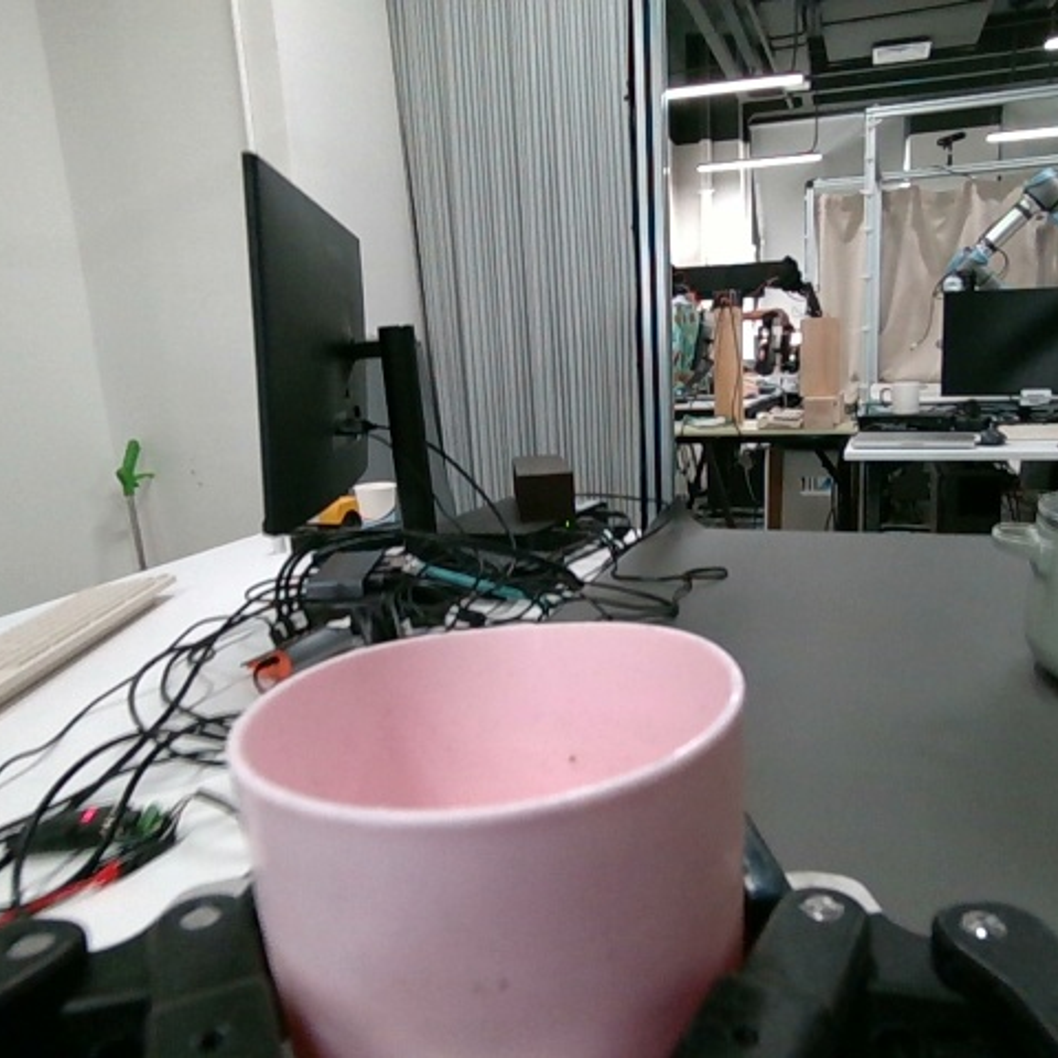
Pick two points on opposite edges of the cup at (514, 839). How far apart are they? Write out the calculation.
Physical span: about 5.8 cm
Edge pixels: (247, 839), (743, 839)
Apparent span = 743 - 247 = 496 px
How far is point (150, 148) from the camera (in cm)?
224.7
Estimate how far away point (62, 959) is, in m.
0.10
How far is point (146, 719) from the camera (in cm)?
73.5
